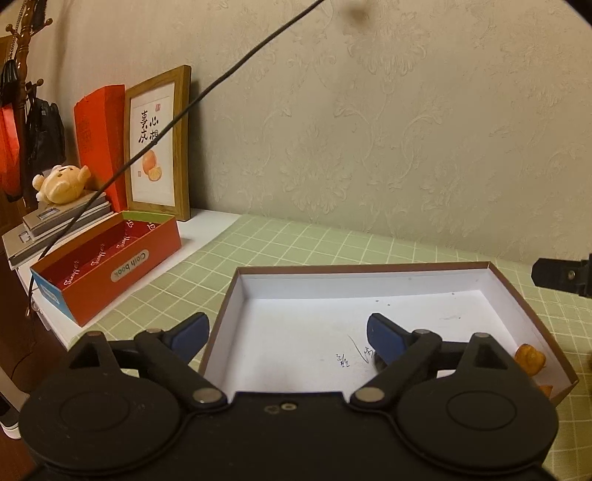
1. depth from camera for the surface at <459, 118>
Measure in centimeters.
about 33.6 cm
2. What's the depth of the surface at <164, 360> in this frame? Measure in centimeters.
about 7.3 cm
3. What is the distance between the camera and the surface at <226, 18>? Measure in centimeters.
about 40.0 cm
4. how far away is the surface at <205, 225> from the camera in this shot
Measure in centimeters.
about 54.3 cm
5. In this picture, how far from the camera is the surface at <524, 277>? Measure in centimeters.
about 32.3 cm
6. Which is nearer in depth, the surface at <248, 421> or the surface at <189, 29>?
the surface at <248, 421>
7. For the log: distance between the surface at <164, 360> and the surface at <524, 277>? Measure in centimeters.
about 48.6 cm
